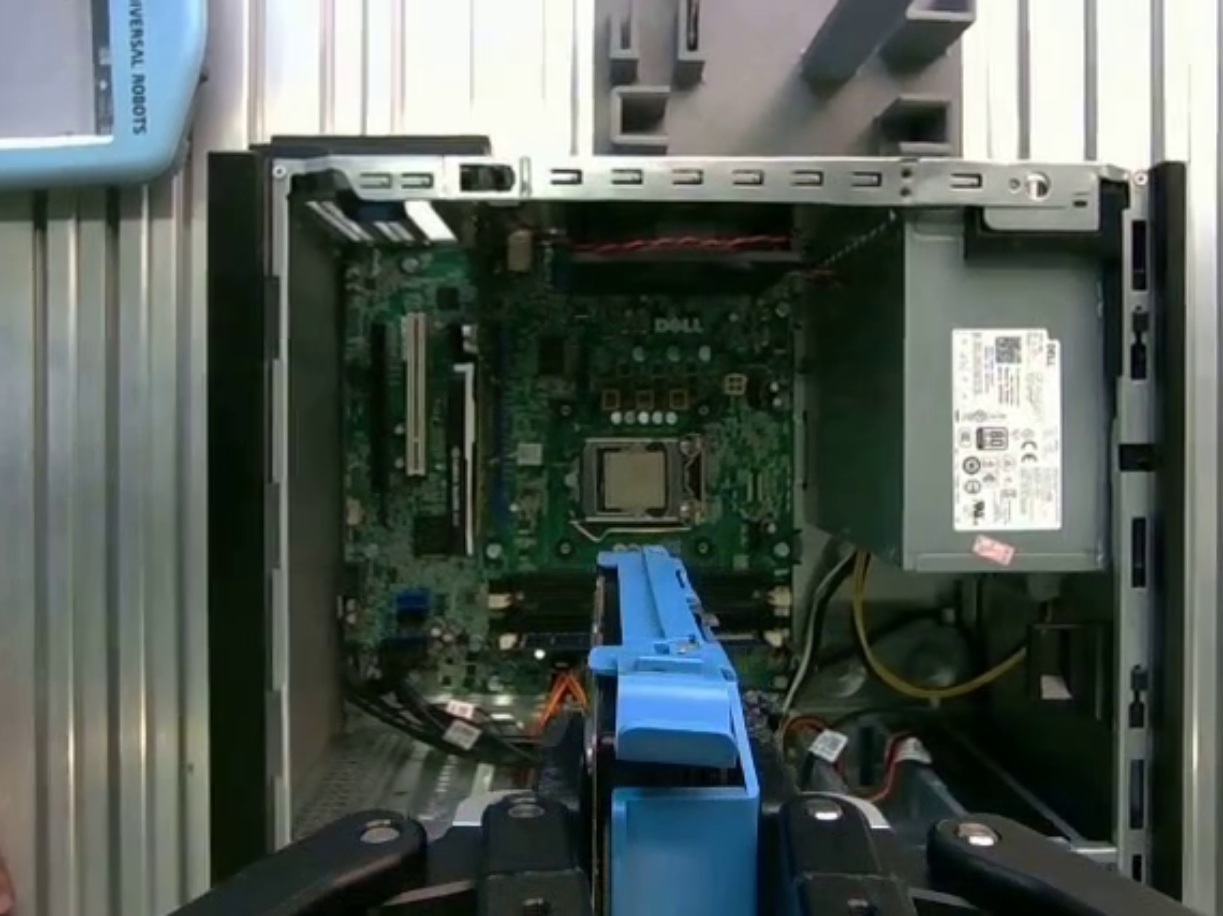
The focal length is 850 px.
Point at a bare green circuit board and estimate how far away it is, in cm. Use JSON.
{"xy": [537, 427], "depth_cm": 45.9}
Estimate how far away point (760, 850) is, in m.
0.125
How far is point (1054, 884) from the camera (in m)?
0.096
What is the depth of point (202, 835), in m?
0.471
